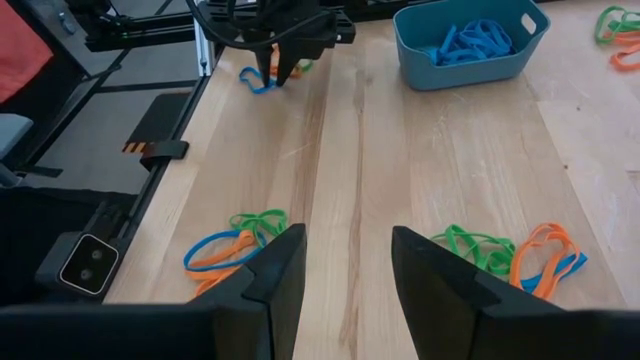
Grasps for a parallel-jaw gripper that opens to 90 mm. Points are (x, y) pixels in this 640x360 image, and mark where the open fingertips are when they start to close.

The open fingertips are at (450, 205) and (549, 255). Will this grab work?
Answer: No

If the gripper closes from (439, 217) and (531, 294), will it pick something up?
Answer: Yes

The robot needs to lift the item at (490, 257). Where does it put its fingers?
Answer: [[445, 212], [539, 285]]

